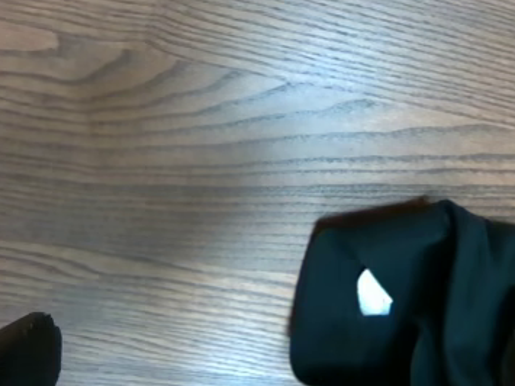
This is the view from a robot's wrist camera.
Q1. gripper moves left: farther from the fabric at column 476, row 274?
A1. Yes

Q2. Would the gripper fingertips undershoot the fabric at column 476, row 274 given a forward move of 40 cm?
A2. No

